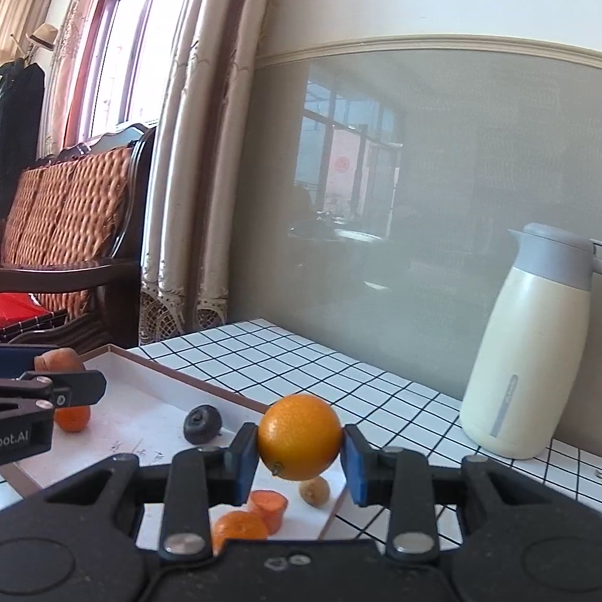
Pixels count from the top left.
1. State which way the cream thermos jug must move sideways for it to be horizontally centred in the photo.
Left.
2. Quick check: is the tiny orange fruit near <299, 432> more than 4.7 cm wide?
No.
3. What horizontal direction, left or right, takes the cream thermos jug to the tiny orange fruit near <299, 432> in this picture?
Left.
4. Using the tiny orange fruit near <299, 432> as the baseline, is the cream thermos jug farther from the camera or closer to it?
Farther.
